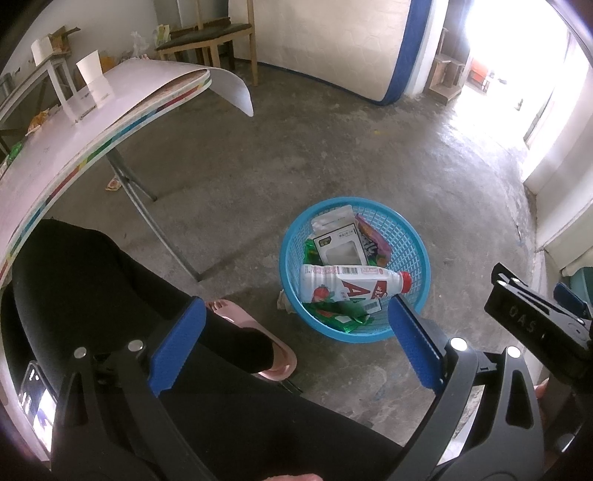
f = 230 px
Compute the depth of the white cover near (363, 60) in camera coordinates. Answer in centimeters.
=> Approximately 87.9 centimeters.
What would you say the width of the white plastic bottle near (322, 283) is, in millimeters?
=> Looks like 57 millimeters.
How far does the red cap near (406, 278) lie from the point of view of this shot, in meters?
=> Around 0.380 meters.
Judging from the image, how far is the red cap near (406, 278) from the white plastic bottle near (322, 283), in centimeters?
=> Just about 16.2 centimeters.
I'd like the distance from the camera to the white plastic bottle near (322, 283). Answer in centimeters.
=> 36.1 centimeters from the camera.
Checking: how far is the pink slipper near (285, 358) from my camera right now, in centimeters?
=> 46.4 centimeters from the camera.
